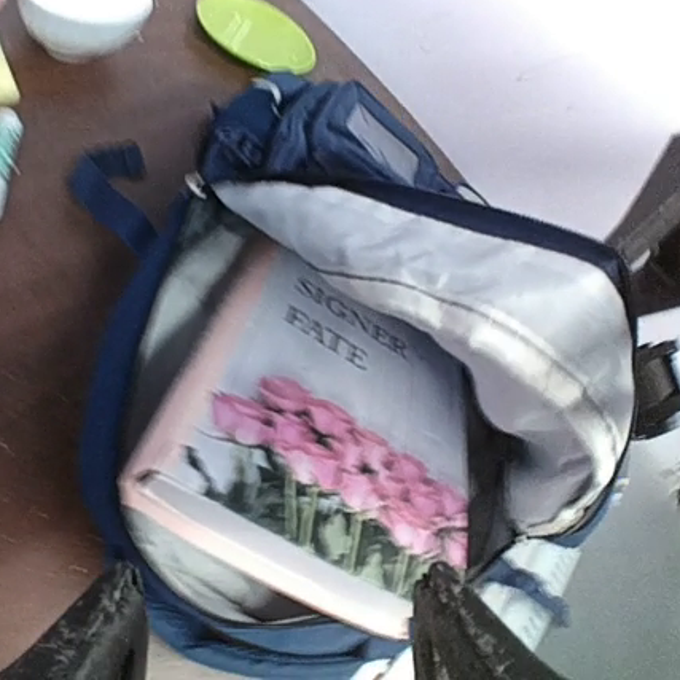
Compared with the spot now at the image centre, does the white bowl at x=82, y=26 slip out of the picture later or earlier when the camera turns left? later
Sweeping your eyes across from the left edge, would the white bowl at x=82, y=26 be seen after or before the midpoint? before
